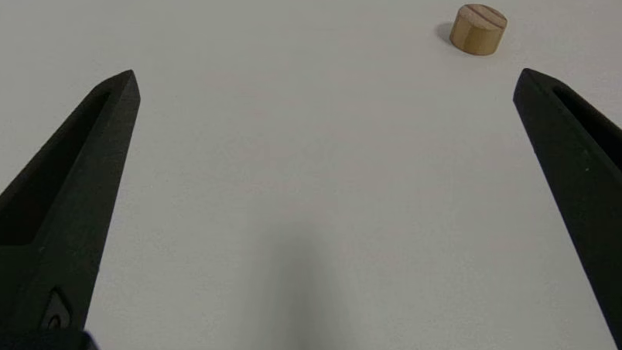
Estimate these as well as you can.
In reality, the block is 32 mm wide.
